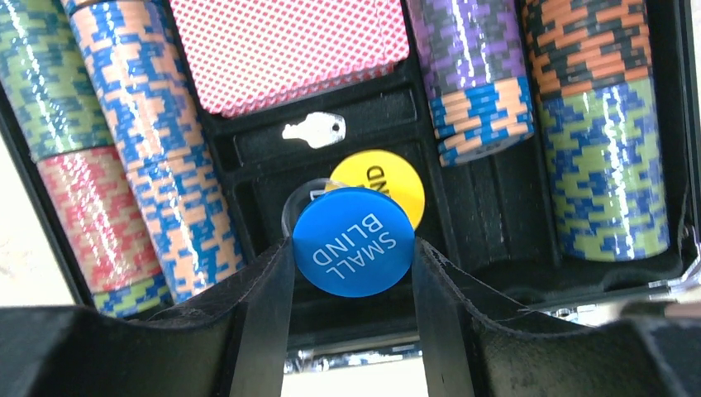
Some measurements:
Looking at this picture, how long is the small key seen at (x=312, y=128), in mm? 31
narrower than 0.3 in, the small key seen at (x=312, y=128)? no
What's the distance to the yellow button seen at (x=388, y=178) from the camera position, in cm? 17.7
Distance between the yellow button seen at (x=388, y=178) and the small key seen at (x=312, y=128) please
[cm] 4.5
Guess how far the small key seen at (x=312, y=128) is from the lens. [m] 0.180
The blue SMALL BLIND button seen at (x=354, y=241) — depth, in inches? 5.6
